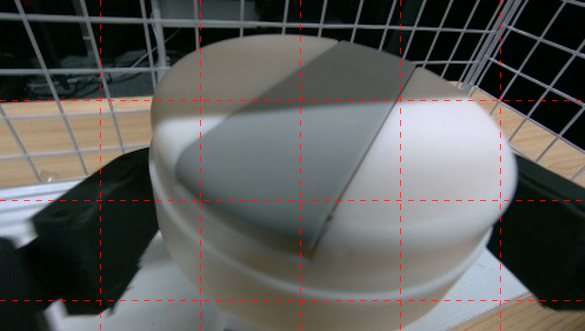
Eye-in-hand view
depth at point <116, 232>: 2.5 inches
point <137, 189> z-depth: 2.7 inches
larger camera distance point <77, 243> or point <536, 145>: Point <536, 145>
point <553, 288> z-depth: 2.4 inches
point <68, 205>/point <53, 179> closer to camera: Point <68, 205>
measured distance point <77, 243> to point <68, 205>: 0.3 inches
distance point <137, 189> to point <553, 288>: 3.7 inches
